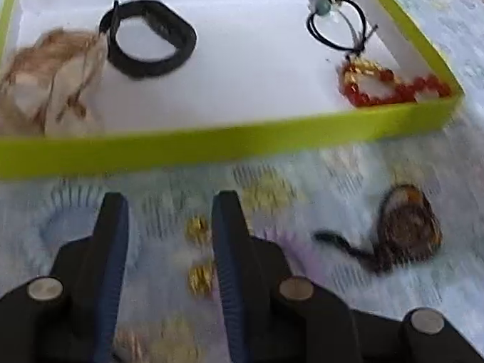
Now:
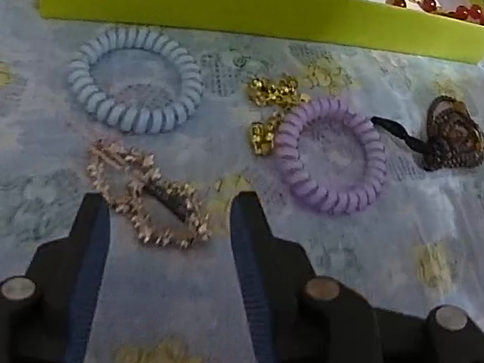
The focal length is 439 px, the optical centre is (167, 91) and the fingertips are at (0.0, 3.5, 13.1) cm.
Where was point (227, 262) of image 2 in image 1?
out of view
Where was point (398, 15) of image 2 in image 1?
[338, 119]
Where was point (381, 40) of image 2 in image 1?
[329, 139]
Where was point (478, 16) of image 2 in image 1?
[435, 85]
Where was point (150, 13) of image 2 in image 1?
[92, 166]
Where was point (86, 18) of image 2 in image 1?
[36, 176]
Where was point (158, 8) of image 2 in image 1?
[97, 163]
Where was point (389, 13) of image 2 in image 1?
[328, 120]
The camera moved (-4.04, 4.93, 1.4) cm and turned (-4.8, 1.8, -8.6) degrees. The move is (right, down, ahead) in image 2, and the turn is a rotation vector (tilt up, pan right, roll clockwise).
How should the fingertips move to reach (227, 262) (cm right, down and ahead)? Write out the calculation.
Match in image 1: out of view, so can't triangulate
Depth by eye ~ 13.8 cm
Right of the camera ~ 2.0 cm
Down from the camera ~ 5.7 cm
From the fingertips = (right, down, depth) - fingertips = (2.0, 5.7, 13.8) - (0.0, 3.5, 13.1) = (2.0, 2.2, 0.7) cm
Between the fingers? no
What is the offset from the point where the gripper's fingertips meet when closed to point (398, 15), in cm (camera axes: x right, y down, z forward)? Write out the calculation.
Match in image 1: (338, 119)
Lens distortion: too large to triangulate
Depth by eye ~ 20.6 cm
Right of the camera ~ 12.2 cm
Down from the camera ~ -4.0 cm
From the fingertips = (right, down, depth) - fingertips = (12.2, -4.0, 20.6) - (0.0, 3.5, 13.1) = (12.2, -7.5, 7.5) cm
Between the fingers? no
